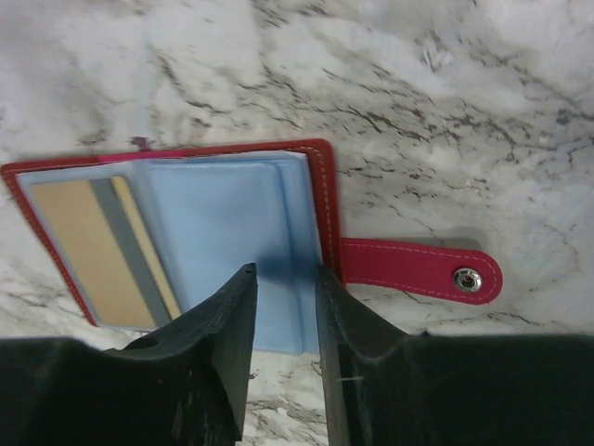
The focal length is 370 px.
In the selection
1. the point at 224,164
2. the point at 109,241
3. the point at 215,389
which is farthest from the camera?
the point at 109,241

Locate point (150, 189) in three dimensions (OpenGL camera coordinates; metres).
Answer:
(-0.063, 0.015, -0.153)

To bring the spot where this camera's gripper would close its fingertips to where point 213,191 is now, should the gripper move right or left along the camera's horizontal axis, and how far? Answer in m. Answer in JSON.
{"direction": "left", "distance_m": 0.029}

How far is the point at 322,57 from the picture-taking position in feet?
0.38

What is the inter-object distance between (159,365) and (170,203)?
11.5cm

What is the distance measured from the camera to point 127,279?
0.18 m

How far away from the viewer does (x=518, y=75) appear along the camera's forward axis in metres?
0.10

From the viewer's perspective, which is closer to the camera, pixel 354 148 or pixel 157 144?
pixel 354 148

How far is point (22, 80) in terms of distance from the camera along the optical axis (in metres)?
0.15

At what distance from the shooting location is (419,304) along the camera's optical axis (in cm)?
15.2

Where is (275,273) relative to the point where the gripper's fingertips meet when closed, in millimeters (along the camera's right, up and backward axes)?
(-5, -1, -6)

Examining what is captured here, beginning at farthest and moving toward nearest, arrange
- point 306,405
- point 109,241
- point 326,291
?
point 306,405 > point 109,241 > point 326,291

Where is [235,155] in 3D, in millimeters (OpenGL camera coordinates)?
(-25, 27, -140)

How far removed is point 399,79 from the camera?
0.369ft

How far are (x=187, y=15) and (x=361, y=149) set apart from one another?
74 mm

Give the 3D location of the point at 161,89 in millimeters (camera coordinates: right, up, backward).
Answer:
(-52, 51, -136)

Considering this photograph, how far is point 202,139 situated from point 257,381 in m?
0.14

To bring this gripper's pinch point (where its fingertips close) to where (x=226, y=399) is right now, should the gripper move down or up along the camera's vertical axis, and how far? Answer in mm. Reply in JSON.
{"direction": "down", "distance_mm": 23}

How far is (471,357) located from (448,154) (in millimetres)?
100

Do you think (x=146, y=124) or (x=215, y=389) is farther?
(x=146, y=124)

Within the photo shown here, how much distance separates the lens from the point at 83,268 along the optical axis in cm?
18.6

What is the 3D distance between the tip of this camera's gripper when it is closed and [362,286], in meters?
0.03

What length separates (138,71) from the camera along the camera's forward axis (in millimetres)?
135

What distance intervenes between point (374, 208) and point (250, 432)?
18.7 centimetres

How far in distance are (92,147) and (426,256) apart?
5.79 inches

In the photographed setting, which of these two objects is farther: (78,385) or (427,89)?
(427,89)

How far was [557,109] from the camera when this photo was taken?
105 mm
